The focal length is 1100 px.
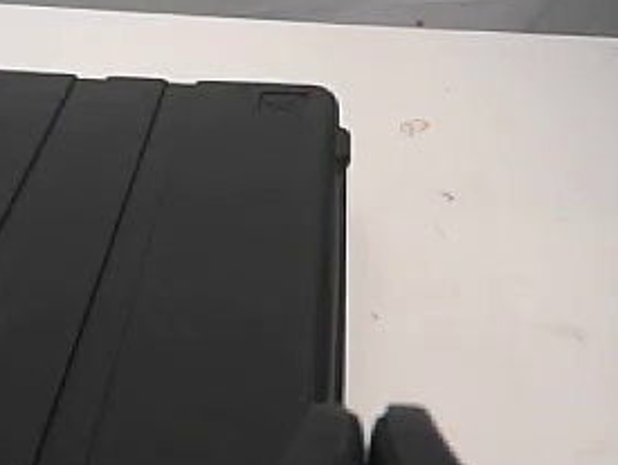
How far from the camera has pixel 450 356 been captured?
424 mm

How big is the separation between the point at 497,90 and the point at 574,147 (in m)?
0.070

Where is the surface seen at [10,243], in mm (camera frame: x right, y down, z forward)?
(-98, 4, 369)

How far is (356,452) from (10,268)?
0.273m

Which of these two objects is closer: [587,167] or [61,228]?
[61,228]

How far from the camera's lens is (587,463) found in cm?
37.8

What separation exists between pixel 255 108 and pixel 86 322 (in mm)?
152

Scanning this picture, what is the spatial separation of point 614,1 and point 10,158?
68.8 cm

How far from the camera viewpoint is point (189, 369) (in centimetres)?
31.8

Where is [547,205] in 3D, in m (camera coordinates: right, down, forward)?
(0.113, -0.013, 0.520)

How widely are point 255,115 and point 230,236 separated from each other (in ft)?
0.297

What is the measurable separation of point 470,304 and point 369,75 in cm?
21.8

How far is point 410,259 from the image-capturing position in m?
0.478

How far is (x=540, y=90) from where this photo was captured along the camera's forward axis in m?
0.625

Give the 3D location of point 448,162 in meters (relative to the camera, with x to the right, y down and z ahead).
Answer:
(0.070, -0.035, 0.551)

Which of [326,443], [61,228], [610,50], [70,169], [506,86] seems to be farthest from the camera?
[610,50]

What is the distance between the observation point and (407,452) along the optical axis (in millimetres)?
104

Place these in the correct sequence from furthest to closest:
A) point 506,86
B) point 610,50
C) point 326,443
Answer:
point 610,50 > point 506,86 > point 326,443

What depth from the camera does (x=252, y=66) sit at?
2.083 feet

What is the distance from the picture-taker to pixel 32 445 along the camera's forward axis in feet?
0.958

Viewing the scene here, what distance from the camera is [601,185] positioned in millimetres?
538

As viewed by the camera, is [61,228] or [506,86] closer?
[61,228]

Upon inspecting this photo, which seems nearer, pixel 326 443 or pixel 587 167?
pixel 326 443
